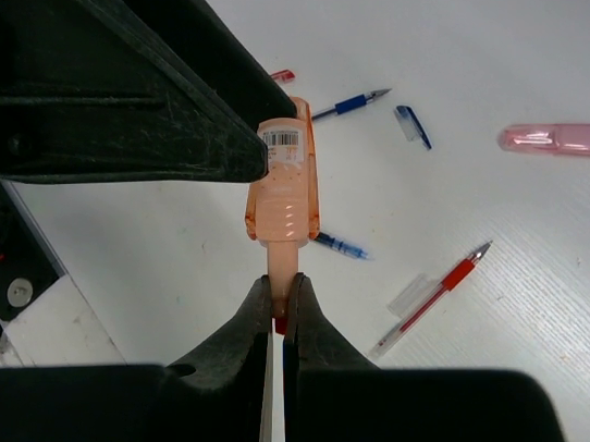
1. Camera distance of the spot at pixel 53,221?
Approx. 45.1 cm.
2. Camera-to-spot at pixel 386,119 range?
Approx. 39.7 cm.
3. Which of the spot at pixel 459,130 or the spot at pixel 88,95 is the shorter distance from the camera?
The spot at pixel 88,95.
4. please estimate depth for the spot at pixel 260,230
Approx. 13.4 cm.
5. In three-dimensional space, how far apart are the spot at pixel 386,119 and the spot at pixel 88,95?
Approx. 31.4 cm.
